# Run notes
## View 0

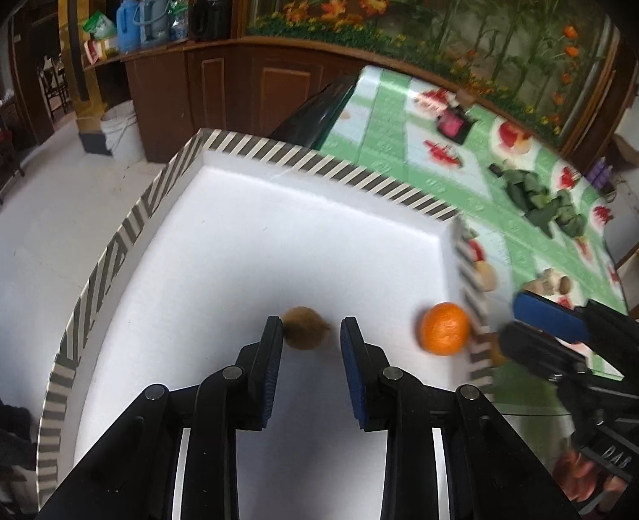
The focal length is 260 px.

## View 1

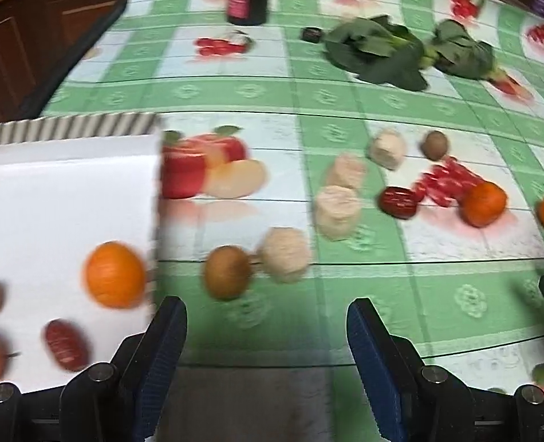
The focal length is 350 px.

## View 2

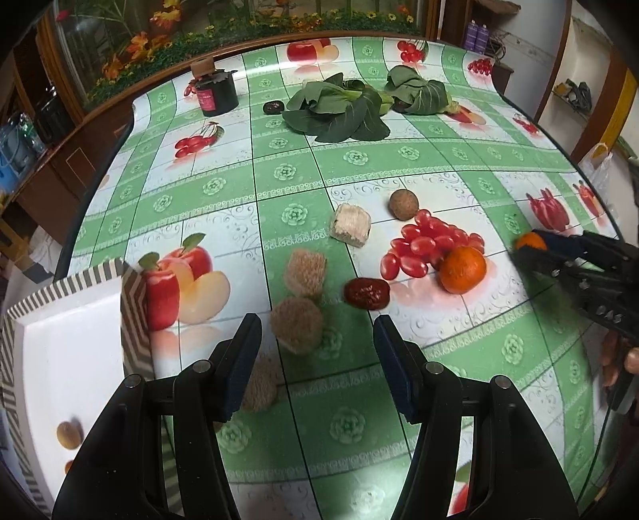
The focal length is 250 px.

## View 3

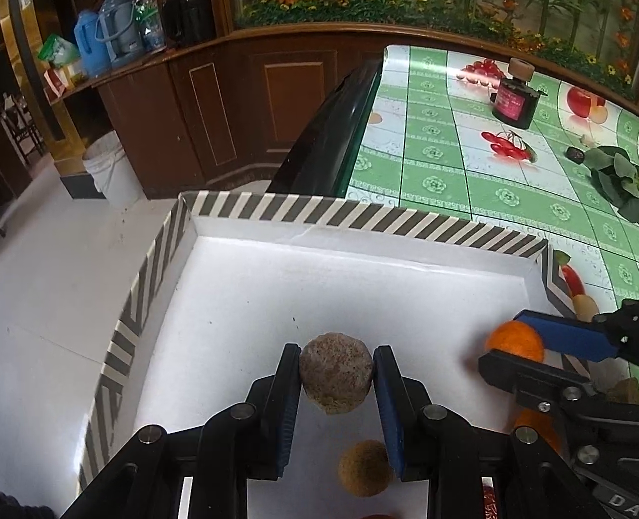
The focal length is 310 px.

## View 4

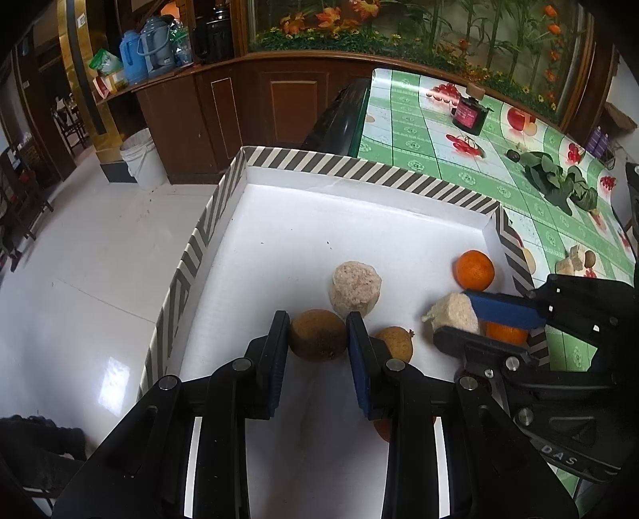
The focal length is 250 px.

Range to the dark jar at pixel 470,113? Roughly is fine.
30 cm
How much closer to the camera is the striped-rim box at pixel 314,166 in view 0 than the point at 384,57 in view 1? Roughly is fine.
15 cm
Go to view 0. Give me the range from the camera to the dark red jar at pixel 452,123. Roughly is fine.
35 cm
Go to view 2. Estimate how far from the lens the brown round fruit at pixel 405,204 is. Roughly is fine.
17 cm
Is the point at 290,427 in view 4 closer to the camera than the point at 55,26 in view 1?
yes
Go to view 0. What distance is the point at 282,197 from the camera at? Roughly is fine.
20 cm
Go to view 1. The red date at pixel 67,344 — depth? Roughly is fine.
14 cm
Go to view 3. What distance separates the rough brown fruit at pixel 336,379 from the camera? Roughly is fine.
10 cm
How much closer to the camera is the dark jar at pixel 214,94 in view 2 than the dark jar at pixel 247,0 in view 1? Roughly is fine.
12 cm
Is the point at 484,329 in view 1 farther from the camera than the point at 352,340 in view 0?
yes
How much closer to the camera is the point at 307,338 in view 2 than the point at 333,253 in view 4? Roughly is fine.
4 cm
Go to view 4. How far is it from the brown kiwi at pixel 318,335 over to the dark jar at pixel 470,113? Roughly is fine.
44 cm
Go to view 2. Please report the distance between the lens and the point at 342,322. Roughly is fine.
15 cm
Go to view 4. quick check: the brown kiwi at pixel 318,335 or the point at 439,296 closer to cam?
the brown kiwi at pixel 318,335
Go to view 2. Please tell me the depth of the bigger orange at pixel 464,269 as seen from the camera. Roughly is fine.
13 cm
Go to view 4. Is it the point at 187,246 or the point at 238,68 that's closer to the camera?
the point at 187,246
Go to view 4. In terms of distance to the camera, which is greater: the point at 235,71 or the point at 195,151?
the point at 195,151
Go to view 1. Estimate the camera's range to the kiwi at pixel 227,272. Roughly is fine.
17 cm
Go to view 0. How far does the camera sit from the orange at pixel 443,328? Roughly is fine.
14 cm
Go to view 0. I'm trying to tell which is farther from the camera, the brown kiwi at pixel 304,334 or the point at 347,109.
the point at 347,109
